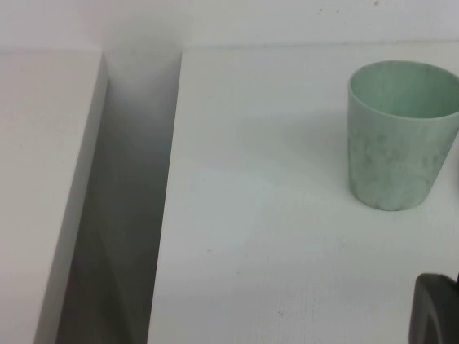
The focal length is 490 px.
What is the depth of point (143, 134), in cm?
69.1
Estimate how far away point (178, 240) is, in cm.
35.0
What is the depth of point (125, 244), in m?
0.835
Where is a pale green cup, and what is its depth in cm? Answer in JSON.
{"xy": [405, 132], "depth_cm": 30.9}
